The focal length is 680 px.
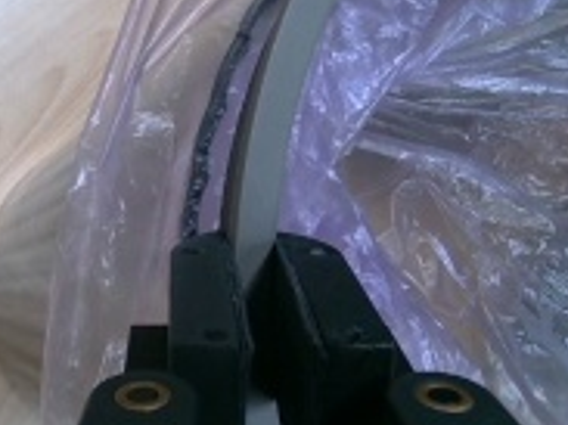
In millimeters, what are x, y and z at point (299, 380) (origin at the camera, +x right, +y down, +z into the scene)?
(2, 21, 84)

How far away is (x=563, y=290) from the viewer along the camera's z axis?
225mm

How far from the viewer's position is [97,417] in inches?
2.54

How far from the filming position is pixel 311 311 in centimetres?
8.6

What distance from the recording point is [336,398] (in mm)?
78

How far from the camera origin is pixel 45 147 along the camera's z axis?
0.35 meters

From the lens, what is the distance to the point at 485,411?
72 mm

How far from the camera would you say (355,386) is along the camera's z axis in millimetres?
78

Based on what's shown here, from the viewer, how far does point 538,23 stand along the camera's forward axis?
21.0cm

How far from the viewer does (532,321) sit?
22.1cm
